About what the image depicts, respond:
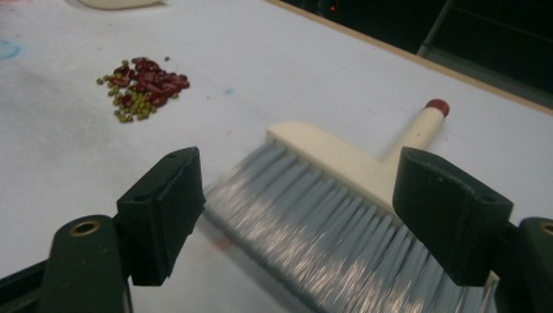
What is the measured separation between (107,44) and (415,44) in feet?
5.374

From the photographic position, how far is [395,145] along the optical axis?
22.9cm

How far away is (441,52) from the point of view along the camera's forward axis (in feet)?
4.835

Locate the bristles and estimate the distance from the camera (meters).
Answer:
(326, 221), 0.162 meters

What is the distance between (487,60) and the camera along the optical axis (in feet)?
4.509

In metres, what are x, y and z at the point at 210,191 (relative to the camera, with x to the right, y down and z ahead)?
(-0.039, 0.021, 0.167)

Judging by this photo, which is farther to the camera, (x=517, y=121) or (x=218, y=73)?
(x=517, y=121)

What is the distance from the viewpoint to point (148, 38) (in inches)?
12.23

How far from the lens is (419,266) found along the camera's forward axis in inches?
5.83

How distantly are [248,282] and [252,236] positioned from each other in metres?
0.022

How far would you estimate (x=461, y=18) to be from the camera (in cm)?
135.5

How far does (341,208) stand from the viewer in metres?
0.169

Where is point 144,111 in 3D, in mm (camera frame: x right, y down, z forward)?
(-100, -34, 214)

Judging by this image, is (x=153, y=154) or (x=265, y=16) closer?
(x=153, y=154)

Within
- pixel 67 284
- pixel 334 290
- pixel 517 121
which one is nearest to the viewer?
pixel 67 284

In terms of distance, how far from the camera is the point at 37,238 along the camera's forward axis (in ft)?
0.444

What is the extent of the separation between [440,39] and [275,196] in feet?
5.435

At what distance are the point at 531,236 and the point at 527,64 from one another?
170.9 centimetres
